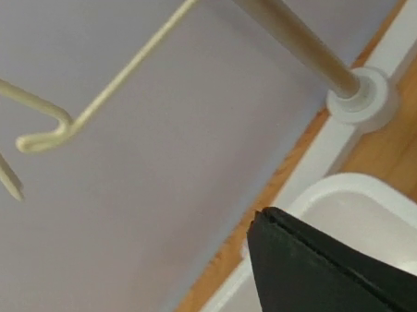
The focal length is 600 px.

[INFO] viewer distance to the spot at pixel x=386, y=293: 10cm
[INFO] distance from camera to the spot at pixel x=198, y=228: 64cm
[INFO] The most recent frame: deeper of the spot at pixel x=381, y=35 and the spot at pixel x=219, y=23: the spot at pixel x=381, y=35
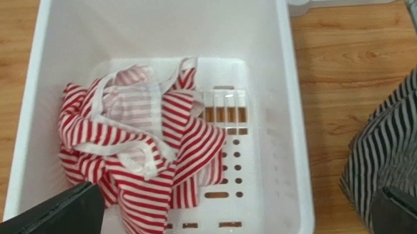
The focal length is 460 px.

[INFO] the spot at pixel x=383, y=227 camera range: 13cm
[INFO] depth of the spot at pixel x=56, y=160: 51cm
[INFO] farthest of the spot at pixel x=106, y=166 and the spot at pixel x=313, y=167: the spot at pixel x=313, y=167
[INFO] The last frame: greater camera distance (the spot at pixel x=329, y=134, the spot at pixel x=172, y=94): the spot at pixel x=329, y=134
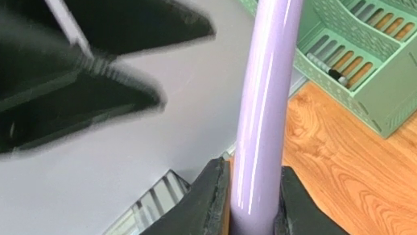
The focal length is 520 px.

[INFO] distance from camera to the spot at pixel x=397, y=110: 60cm
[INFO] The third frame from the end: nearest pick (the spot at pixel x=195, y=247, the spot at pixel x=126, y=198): the spot at pixel x=126, y=198
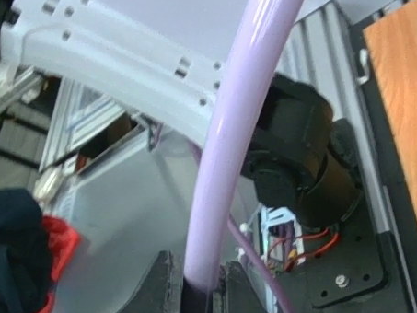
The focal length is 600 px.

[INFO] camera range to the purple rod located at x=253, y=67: 10cm
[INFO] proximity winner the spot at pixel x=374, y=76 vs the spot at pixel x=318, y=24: the spot at pixel x=374, y=76
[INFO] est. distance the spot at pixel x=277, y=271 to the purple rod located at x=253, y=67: 49cm
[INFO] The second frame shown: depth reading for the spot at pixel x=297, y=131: 46cm
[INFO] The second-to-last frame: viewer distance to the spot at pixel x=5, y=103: 23cm
